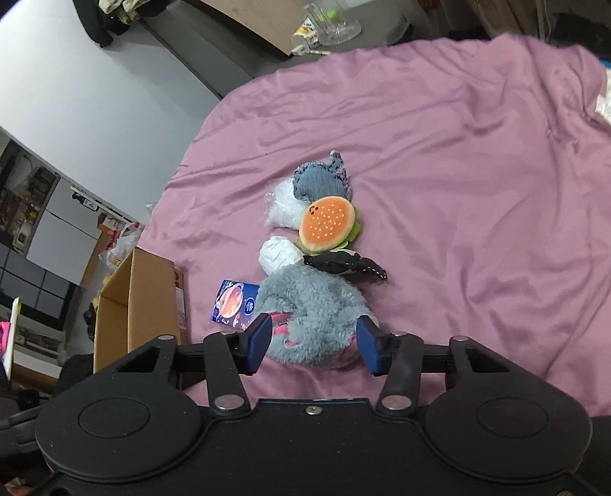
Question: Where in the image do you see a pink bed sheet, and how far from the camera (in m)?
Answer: (458, 152), 0.253 meters

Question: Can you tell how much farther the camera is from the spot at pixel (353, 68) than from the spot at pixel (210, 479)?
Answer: 0.366 meters, approximately.

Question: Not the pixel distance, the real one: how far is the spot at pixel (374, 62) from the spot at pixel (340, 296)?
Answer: My estimate is 0.381 meters.

